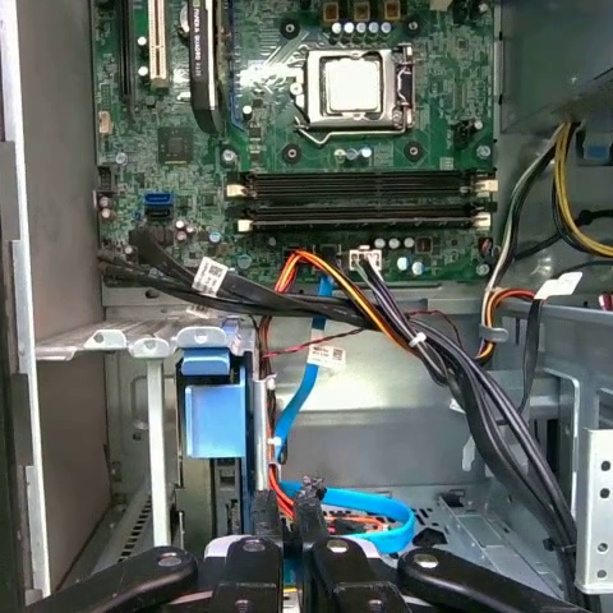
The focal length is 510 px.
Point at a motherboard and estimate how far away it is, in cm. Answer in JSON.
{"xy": [268, 128], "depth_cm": 30.9}
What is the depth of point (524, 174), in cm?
30.5
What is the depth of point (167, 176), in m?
0.310
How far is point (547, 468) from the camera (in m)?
0.224
